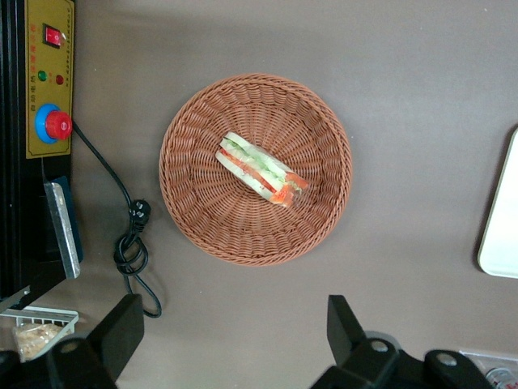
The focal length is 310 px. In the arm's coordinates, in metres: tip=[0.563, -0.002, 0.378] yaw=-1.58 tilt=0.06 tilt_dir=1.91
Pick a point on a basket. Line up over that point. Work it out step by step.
Basket: at (238, 227)
Going straight down, the gripper lands at: (264, 188)
Gap right in the picture ≈ -0.045 m
Gap up in the picture ≈ -0.066 m
Picture right, in the arm's axes = (cos(yaw), sin(yaw)) = (cos(-1.58), sin(-1.58)) = (-0.009, -1.000)
Picture up, in the arm's axes = (-sin(yaw), cos(yaw)) = (1.000, -0.009)
Move = gap right × picture right + gap up × picture up = -0.045 × (-0.009, -1.000) + (-0.066) × (1.000, -0.009) = (-0.066, 0.046) m
Goal = tip + move = (0.563, -0.002) + (-0.066, 0.046) = (0.497, 0.044) m
Length of the move = √((-0.066)² + 0.046²) = 0.080 m
Lined up before the move (within 0.02 m)? 0.080 ≥ 0.02, so no
